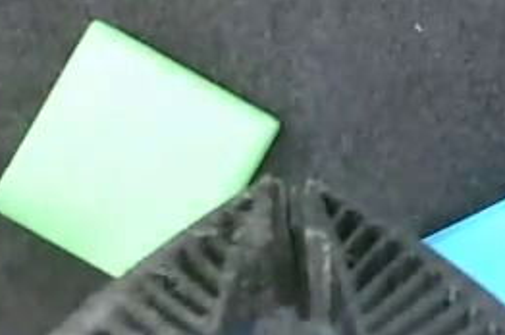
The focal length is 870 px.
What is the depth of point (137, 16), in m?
0.15
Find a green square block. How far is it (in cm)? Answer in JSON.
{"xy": [137, 145], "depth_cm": 14.3}
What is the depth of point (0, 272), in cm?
15.3
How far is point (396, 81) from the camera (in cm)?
15.0
